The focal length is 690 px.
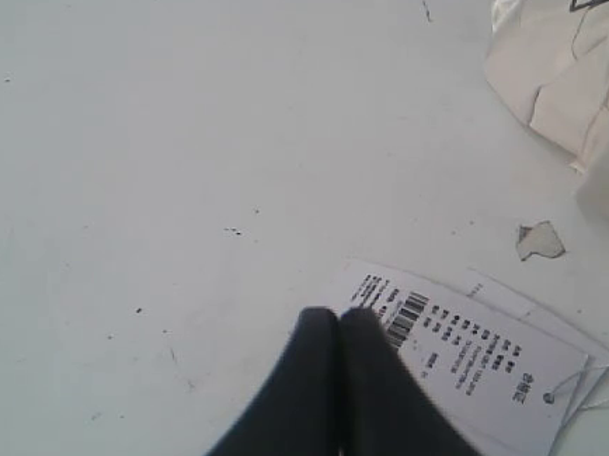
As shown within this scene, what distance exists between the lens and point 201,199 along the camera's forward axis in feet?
1.09

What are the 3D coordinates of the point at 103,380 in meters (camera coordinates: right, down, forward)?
(-0.075, 0.057, 0.269)

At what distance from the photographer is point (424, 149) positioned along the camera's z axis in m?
0.34

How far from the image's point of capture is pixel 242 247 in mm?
307

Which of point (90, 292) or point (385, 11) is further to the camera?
point (385, 11)

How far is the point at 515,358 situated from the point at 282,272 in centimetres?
9.9

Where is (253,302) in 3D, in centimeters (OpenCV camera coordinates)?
(-2.1, 3.0, 28.6)

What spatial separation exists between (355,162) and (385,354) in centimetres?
24.4

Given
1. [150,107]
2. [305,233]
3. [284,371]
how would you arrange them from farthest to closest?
[150,107] → [305,233] → [284,371]

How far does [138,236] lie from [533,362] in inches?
6.98

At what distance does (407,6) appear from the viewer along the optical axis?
0.44m

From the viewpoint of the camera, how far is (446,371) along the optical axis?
0.25 meters

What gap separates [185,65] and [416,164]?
165mm

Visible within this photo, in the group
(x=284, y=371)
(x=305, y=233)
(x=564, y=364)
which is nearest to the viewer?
(x=284, y=371)

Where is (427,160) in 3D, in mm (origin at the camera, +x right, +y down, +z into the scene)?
(60, -33, 332)

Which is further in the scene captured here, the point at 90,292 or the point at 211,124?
the point at 211,124

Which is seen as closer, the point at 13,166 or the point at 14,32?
the point at 13,166

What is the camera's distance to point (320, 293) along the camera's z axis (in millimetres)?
285

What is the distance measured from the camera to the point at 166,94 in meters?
0.39

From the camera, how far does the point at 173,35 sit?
1.443 ft

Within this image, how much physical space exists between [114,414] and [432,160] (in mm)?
180

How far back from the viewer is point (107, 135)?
37.3cm

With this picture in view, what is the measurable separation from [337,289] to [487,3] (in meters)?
0.25
